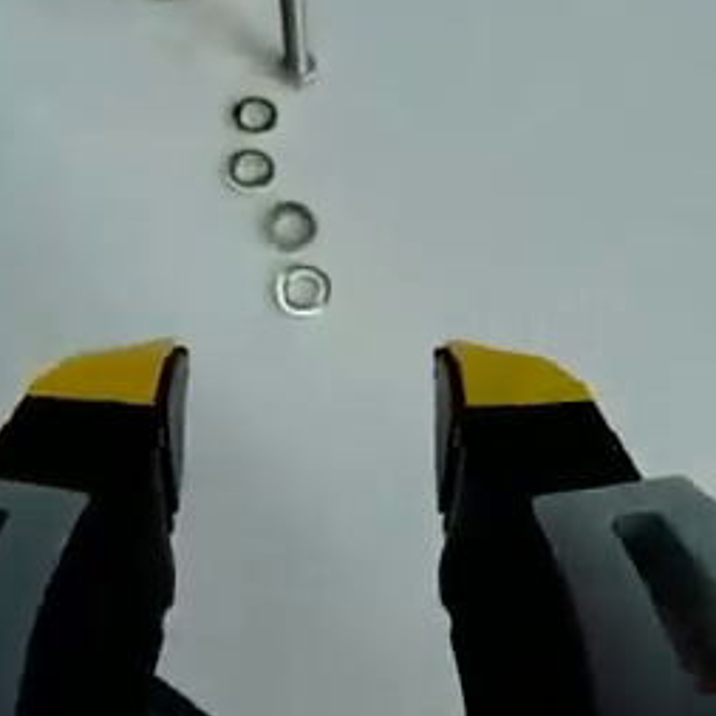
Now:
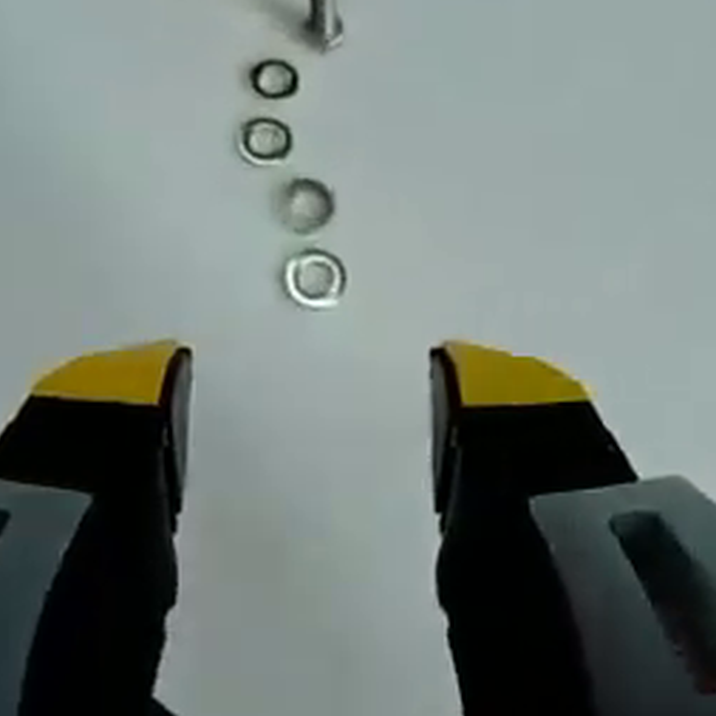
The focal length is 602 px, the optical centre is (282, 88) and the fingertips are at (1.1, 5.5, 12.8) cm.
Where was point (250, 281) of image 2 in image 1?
[240, 296]
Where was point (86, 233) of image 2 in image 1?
[86, 262]
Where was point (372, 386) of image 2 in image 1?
[363, 390]
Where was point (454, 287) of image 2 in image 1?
[433, 293]
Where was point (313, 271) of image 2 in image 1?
[300, 285]
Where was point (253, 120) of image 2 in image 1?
[238, 152]
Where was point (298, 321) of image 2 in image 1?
[288, 329]
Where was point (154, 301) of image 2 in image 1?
[153, 319]
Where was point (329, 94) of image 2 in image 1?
[307, 126]
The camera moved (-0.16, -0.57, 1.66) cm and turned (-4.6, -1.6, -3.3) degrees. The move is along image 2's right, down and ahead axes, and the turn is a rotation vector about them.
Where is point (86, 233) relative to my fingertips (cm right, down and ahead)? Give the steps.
Same point in image 1: (86, 262)
Lens distortion: too large to triangulate
Depth by eye ≈ 18.9 cm
Right of the camera ≈ -6.6 cm
Down from the camera ≈ 4.8 cm
From the fingertips = (right, down, depth) - fingertips = (-6.6, 4.8, 18.9) - (1.1, 5.5, 12.8) = (-7.7, -0.7, 6.1) cm
Is that point where the fingertips would close? no
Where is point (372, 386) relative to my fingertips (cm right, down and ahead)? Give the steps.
Same point in image 1: (363, 390)
Lens distortion: large, but it has little effect on this depth
With the camera's turn undone = (363, 390) rotated by (4.6, 1.6, 3.3) degrees = (361, 337)
Parallax in y = 337 - 386 = -49 px
Pixels from centre = 337 - 88 = 249 px
Depth = (focal length × move down - pixels from centre × move ahead) / parallax = (602 × (-0.57) - 249 × 1.66) / (-49) = (-343.14 - 413.34) / (-49) = -756.48 / (-49) = 15.4 cm
Right of the camera ≈ 2.5 cm
Down from the camera ≈ 8.4 cm
From the fingertips = (right, down, depth) - fingertips = (2.5, 8.4, 15.4) - (1.1, 5.5, 12.8) = (1.4, 2.9, 2.6) cm
Is that point where the fingertips would close? no
